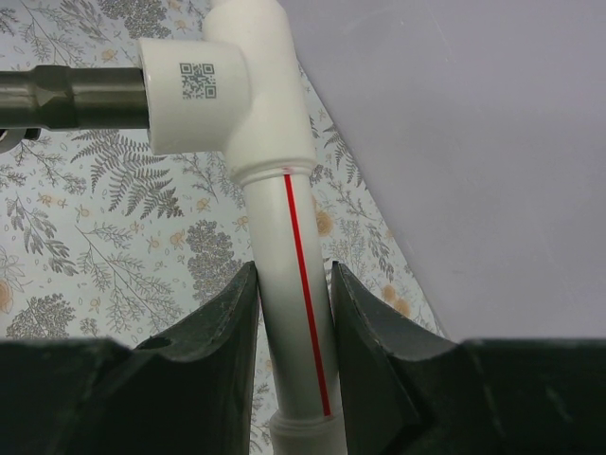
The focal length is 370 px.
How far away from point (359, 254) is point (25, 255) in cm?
45.8

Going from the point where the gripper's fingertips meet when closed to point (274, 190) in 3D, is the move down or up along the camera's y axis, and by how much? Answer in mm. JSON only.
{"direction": "up", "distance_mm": 31}

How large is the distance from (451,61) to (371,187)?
25.1cm

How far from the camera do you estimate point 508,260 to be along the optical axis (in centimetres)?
52.8

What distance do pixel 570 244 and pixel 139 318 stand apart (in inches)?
21.15

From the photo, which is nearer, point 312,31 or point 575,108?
point 575,108

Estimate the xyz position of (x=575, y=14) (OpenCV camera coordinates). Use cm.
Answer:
(25.5, -19.9, 34.3)

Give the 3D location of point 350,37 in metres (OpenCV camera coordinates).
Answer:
(0.071, -0.276, 0.533)

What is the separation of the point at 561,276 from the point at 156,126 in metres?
0.541

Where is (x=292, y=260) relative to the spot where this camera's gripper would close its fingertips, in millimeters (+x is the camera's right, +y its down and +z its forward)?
(-1, -7, -22)

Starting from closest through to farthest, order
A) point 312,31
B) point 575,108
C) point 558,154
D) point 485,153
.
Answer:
point 575,108, point 558,154, point 485,153, point 312,31

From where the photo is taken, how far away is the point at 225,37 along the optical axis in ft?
0.418

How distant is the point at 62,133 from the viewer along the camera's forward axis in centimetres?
44.1

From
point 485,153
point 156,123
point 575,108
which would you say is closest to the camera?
point 156,123

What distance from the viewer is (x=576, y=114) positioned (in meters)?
0.381

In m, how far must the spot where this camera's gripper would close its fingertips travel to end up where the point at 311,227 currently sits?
0.026

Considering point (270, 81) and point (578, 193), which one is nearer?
point (270, 81)

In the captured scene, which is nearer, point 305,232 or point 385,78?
point 305,232

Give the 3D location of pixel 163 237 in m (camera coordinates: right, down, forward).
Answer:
(-0.179, 0.011, 0.479)

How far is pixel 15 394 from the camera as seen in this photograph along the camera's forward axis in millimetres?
32

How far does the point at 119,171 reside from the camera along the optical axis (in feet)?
1.529

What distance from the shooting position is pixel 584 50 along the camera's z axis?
351mm

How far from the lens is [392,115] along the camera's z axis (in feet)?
1.802

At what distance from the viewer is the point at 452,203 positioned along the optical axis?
0.551 meters

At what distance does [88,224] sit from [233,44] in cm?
39.5

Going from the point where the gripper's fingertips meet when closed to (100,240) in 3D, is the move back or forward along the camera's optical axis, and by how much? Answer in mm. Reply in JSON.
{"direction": "forward", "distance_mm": 295}

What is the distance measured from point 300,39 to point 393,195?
299 millimetres
